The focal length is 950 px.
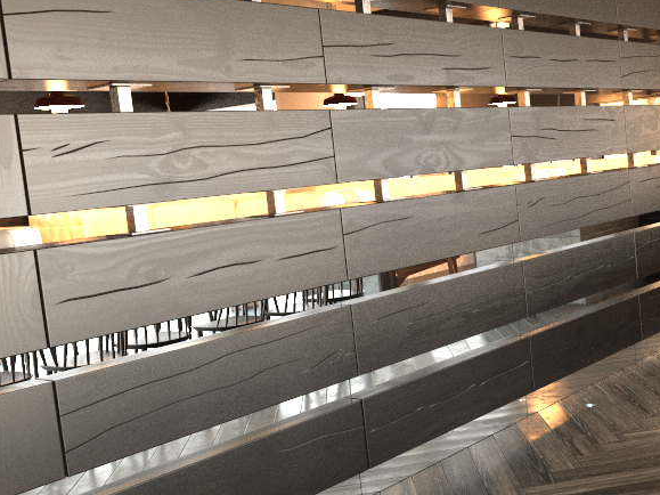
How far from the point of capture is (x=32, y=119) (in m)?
2.99

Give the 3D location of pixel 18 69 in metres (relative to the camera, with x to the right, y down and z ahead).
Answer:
(-0.85, -0.50, 2.96)

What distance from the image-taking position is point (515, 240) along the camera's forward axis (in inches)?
183

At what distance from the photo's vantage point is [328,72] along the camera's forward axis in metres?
3.79

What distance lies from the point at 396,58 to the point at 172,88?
995 mm

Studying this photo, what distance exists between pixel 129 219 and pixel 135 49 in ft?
1.82

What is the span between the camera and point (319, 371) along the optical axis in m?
3.73

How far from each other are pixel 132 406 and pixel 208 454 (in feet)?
1.20

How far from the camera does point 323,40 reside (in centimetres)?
377

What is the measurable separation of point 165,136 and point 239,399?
3.07 ft

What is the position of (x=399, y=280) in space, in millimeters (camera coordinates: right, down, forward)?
(304, 140, 4131)

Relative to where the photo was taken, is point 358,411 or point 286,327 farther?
point 358,411

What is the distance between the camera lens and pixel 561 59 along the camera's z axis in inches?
196

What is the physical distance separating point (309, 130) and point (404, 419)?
128 cm

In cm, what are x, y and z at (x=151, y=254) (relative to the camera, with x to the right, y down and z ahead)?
(-55, 2, 324)

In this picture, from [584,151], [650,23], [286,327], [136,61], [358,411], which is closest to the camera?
[136,61]

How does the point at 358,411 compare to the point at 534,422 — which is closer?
the point at 358,411

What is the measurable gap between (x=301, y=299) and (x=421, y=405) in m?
0.79

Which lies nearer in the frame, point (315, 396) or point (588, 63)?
point (315, 396)

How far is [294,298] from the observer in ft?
12.2

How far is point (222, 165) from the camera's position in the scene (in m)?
3.44

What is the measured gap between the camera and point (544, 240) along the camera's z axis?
4.93 meters

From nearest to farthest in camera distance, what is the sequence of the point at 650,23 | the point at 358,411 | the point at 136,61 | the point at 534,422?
the point at 136,61 → the point at 358,411 → the point at 534,422 → the point at 650,23
